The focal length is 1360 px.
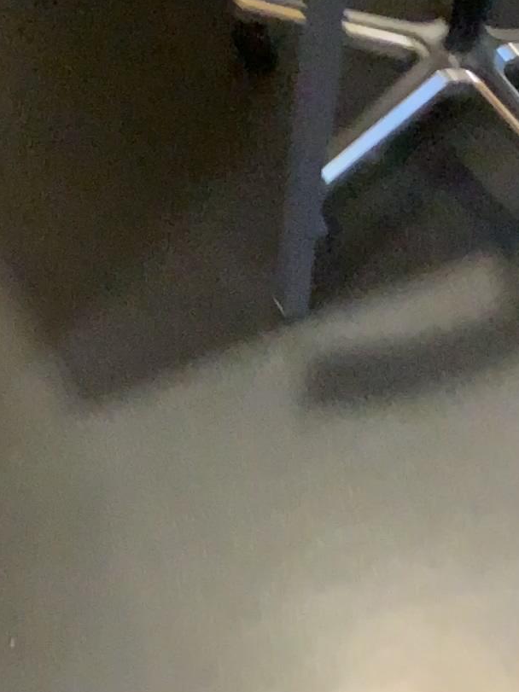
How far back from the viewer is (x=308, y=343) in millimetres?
1551

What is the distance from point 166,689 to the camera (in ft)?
4.24

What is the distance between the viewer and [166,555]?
1.38m

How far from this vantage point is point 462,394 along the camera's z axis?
152cm

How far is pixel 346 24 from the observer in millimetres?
1739

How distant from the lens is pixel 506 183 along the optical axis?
1728 mm

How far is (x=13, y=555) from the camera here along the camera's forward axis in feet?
4.50

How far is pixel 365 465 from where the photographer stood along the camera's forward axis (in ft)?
4.78
